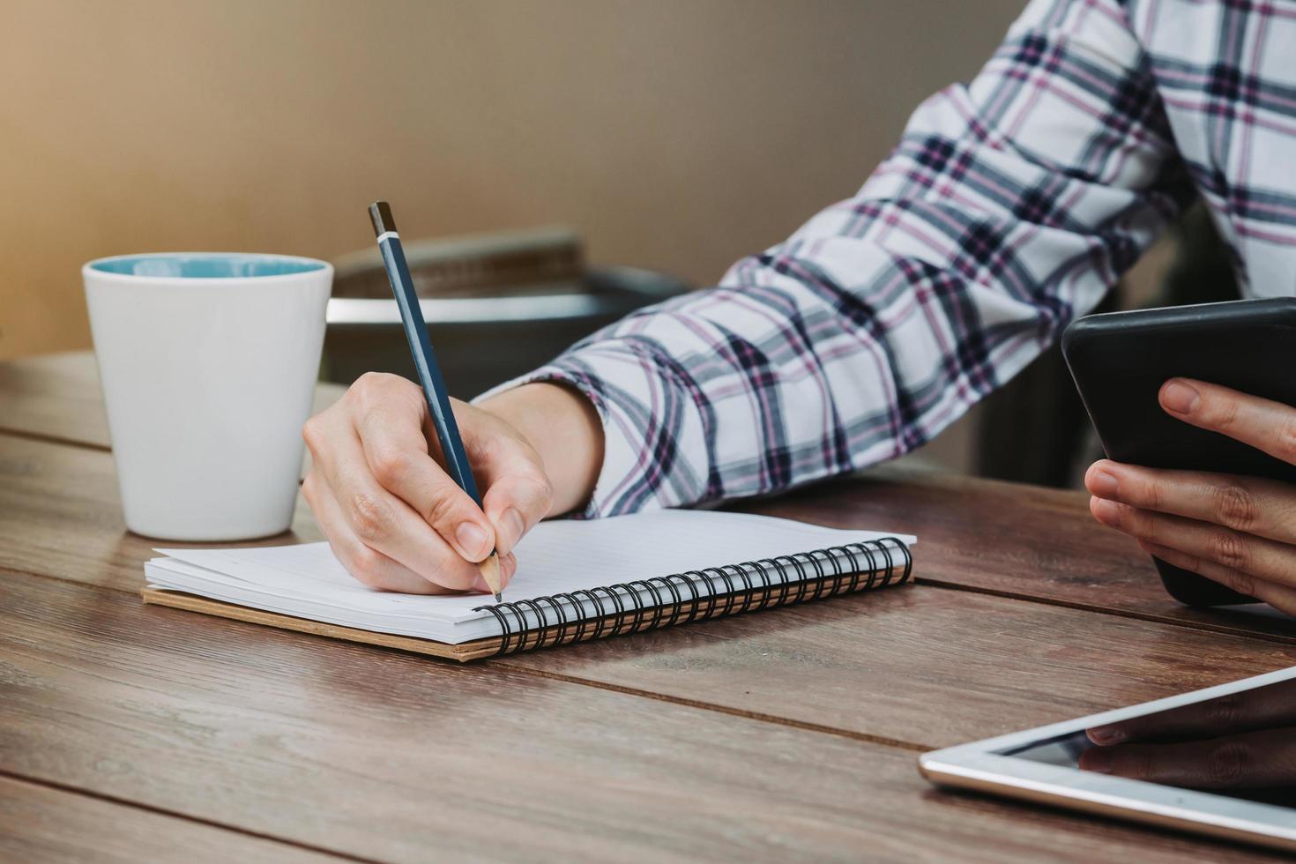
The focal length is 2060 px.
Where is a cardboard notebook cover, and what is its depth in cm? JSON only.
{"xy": [560, 629], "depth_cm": 63.9}
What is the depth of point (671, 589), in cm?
66.1
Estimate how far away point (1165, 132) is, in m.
0.999
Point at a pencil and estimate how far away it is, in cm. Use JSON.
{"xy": [428, 372], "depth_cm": 68.6}
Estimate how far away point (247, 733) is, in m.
0.572
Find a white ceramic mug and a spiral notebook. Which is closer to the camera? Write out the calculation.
White ceramic mug: at (206, 385), depth ≈ 75.2 cm
Spiral notebook: at (547, 583), depth ≈ 67.7 cm
Depths: 67.7 < 75.2
Answer: spiral notebook
